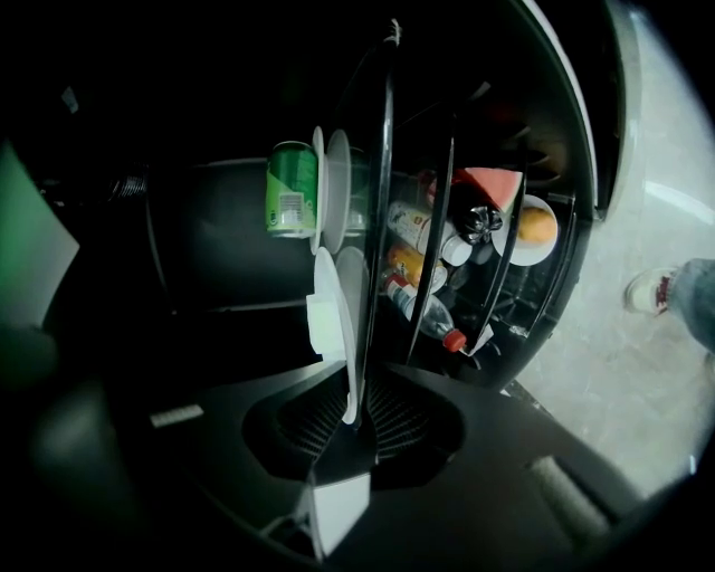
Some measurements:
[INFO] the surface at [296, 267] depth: 32.0cm
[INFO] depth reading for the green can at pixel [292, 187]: 16.6cm
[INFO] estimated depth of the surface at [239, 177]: 22.0cm
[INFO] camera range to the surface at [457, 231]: 19.3cm
